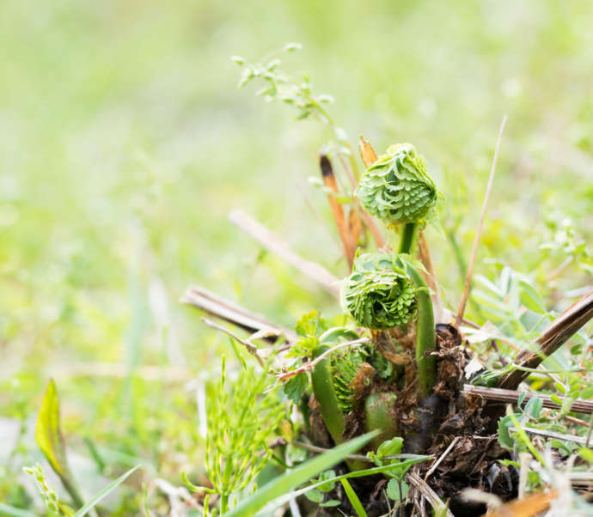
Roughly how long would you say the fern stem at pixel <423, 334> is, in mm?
55 mm
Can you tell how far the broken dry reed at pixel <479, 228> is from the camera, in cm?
41.1 cm
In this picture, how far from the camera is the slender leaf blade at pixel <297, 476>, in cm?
33.8 cm
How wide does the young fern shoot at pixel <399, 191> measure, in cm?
3.2 cm
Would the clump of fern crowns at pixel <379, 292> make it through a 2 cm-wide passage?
Nope
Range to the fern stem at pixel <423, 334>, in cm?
37.8 cm
